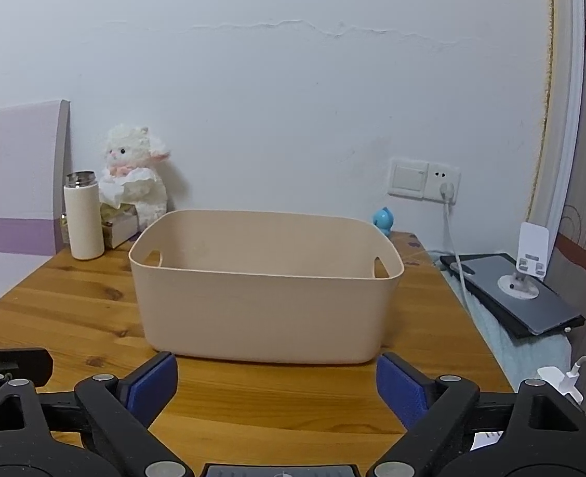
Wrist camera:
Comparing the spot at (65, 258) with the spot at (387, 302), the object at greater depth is the spot at (65, 258).
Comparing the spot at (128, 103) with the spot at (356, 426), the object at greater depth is the spot at (128, 103).
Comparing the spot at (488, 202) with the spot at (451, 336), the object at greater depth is the spot at (488, 202).
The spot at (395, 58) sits 30.8 inches from the camera.
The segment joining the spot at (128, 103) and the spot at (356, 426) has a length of 32.6 inches.
